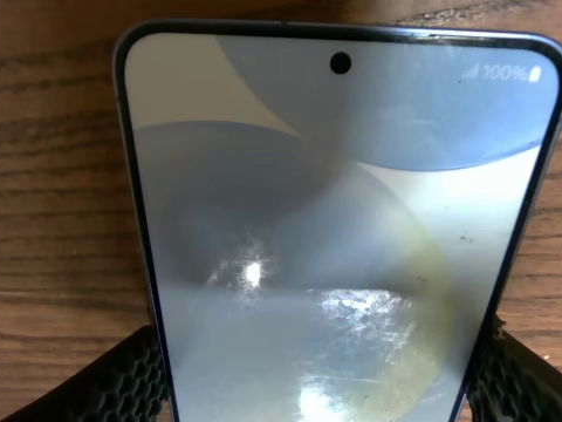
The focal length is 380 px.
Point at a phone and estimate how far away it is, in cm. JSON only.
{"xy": [338, 145], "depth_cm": 6.5}
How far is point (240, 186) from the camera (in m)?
0.07
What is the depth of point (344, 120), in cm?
6.3
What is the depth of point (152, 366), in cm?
8.6
